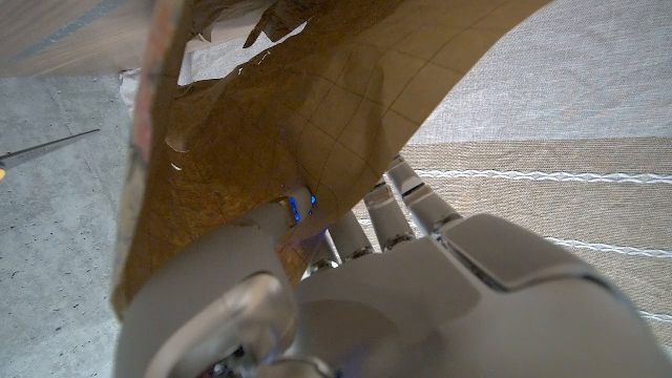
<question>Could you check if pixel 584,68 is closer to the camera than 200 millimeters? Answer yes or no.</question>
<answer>No</answer>
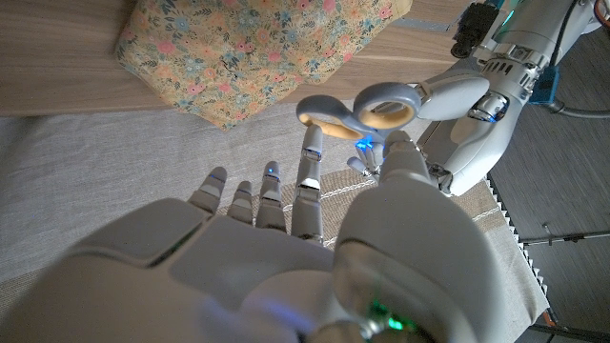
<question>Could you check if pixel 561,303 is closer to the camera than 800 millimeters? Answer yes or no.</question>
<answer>No</answer>
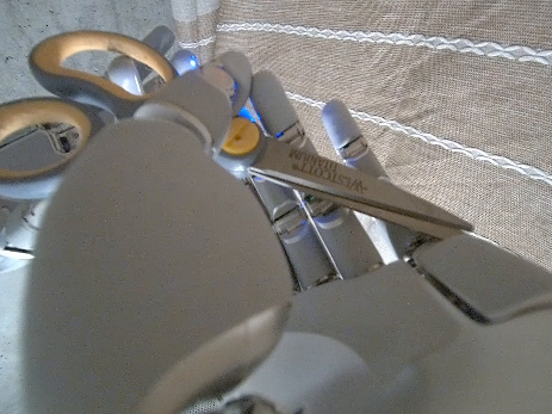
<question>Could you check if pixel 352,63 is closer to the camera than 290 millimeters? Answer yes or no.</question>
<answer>No</answer>
